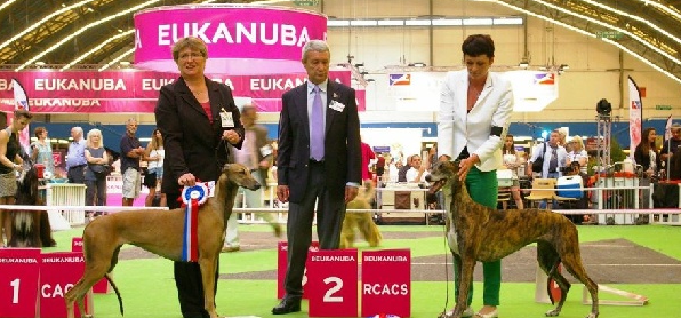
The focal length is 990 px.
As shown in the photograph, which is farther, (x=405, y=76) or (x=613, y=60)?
(x=613, y=60)

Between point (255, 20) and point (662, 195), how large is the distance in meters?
8.71

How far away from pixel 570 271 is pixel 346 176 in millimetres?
1364

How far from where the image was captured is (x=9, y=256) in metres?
5.61

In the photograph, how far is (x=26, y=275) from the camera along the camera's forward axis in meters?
5.56

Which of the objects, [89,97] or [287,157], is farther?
[89,97]

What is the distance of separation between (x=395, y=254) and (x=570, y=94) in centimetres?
3408

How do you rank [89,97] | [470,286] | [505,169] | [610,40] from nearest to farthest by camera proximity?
[470,286] → [505,169] → [89,97] → [610,40]

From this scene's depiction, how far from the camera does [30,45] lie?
3486 centimetres

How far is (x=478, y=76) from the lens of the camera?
5464 mm

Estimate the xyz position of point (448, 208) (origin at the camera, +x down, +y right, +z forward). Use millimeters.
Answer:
(262, 569, 5232)

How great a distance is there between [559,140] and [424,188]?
2366 mm

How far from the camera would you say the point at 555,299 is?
242 inches

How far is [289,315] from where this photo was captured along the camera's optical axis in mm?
5705

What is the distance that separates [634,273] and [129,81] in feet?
44.3

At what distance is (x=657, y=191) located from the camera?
51.8ft

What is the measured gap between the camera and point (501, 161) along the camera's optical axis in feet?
18.2

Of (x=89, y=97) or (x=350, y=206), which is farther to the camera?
(x=89, y=97)

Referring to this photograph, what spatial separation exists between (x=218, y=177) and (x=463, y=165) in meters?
1.35

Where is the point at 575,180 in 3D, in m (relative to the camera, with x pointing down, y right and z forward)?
(0.33, 3.70, 15.68)

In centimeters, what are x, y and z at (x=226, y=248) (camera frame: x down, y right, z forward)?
(95, -120, 1044)

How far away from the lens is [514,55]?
37.7 meters

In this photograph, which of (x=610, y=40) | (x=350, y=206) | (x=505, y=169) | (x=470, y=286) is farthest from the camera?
(x=610, y=40)
